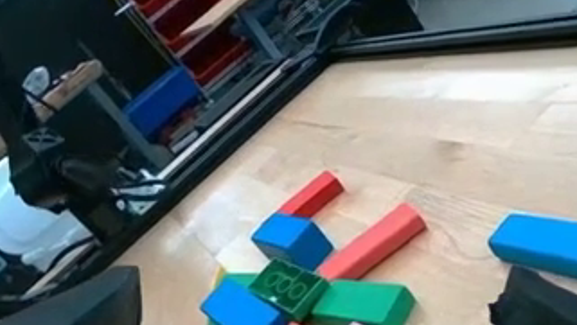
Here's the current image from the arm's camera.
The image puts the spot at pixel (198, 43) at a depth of three thousand eight hundred ten millimetres.
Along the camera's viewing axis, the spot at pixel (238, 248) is five hundred thirty-six millimetres out.
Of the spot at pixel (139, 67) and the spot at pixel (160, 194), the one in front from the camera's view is the spot at pixel (160, 194).
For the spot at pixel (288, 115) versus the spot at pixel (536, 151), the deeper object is the spot at pixel (288, 115).
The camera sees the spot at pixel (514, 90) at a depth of four hundred fifty-two millimetres.
